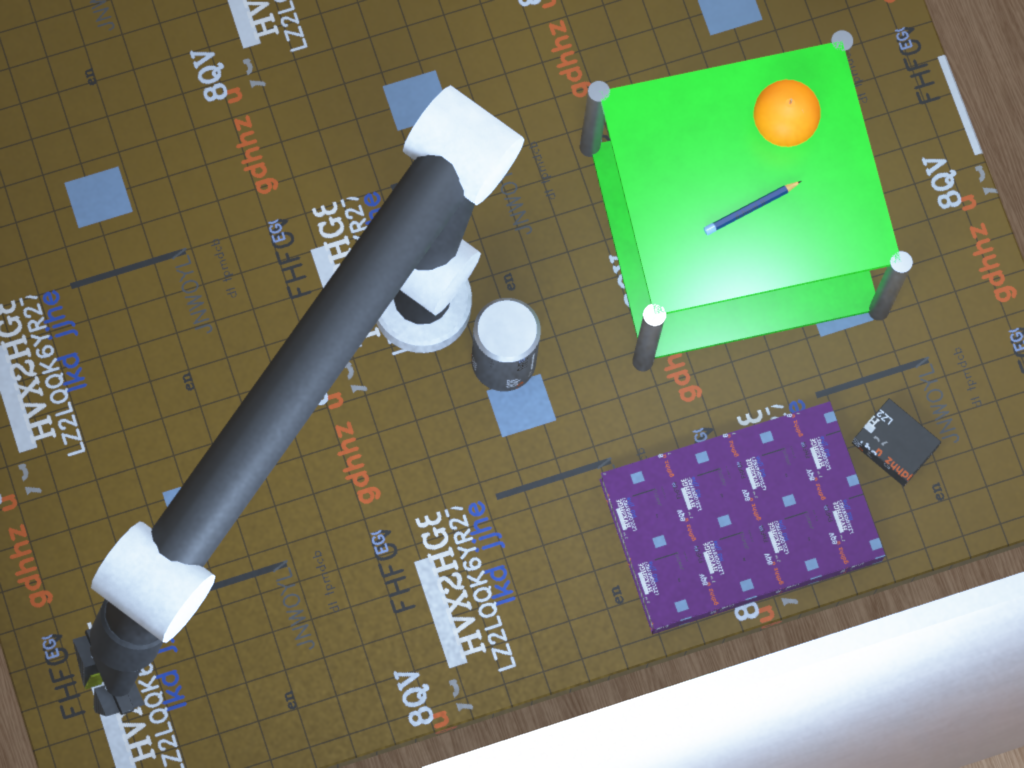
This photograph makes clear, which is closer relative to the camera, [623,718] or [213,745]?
[623,718]

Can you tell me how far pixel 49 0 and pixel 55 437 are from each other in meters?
0.468

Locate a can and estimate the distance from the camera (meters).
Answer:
[505, 344], 3.579 meters

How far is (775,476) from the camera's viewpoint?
11.978 ft

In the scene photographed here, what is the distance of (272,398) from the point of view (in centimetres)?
330.6

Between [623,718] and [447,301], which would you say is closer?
[623,718]

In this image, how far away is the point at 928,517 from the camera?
144.64 inches

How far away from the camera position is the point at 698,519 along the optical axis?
11.933 ft

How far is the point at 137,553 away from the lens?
10.768ft

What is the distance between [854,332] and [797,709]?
452 mm

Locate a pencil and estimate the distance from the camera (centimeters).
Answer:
(749, 208), 356.0 centimeters

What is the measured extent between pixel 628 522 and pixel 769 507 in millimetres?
142

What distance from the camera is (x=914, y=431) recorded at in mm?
3669

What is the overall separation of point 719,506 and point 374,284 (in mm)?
509

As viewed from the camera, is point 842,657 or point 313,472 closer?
point 842,657

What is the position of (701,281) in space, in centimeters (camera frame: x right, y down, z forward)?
(18.5, -10.0, 354.8)

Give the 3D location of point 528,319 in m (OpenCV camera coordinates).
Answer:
(0.016, -0.064, 3.587)

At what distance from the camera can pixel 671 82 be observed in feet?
11.810

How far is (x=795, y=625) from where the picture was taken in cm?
453.1
